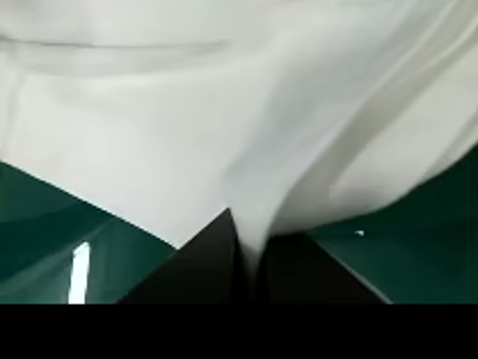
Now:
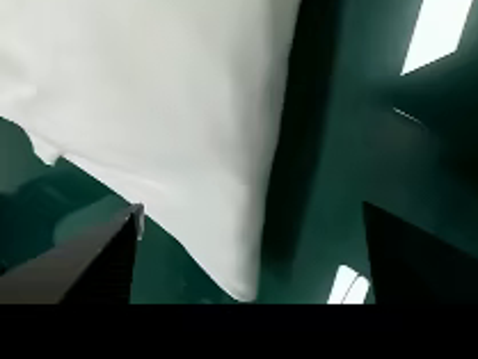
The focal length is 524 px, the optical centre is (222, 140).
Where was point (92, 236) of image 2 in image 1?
on the gripper
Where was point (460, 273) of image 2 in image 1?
on the gripper
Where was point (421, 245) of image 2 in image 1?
on the gripper
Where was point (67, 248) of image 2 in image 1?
on the gripper
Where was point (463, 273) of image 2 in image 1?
on the gripper
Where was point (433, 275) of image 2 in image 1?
on the gripper
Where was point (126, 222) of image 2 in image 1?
on the gripper
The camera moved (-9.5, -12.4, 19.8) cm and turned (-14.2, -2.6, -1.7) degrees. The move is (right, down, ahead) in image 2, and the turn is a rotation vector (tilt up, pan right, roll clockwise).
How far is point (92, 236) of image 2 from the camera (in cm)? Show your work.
In image 1: it moves with the camera, so can't triangulate
Depth ≈ 14.0 cm
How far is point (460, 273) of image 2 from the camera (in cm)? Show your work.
In image 1: it moves with the camera, so can't triangulate
Depth ≈ 11.5 cm
